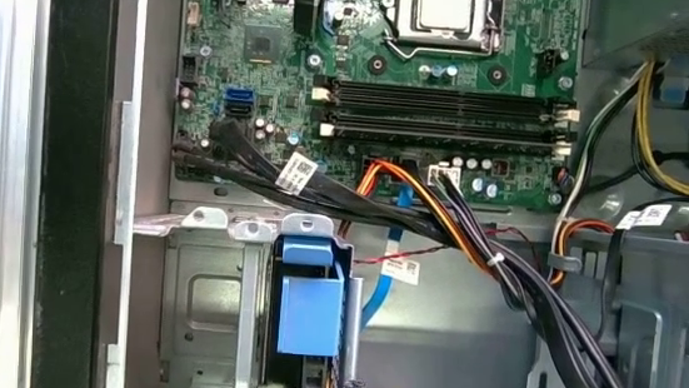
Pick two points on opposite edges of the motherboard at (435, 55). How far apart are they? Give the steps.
True size ≈ 24.3 cm
Endpoints: (183, 43), (576, 63)
Size in pixels = √((576 - 183)² + (63 - 43)²) = 394 px
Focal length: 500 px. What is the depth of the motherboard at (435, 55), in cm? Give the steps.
Depth = focal length × true size / size in pixels = 500 × 24.3 / 394 = 30.8 cm
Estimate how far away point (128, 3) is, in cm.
15.0
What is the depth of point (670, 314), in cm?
22.0
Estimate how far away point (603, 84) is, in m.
0.315
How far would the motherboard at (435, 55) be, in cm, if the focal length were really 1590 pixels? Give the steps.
Depth = focal length × true size / size in pixels = 1590 × 24.3 / 394 = 98.1 cm
